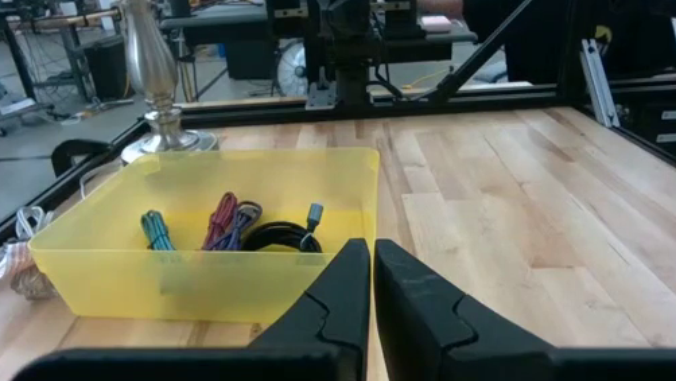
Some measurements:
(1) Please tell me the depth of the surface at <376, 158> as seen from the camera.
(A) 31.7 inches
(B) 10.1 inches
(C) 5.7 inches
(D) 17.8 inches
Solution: D
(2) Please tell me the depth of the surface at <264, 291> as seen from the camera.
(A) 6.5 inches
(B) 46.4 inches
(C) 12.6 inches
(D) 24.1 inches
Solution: C
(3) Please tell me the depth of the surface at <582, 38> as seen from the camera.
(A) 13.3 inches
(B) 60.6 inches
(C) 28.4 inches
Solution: C
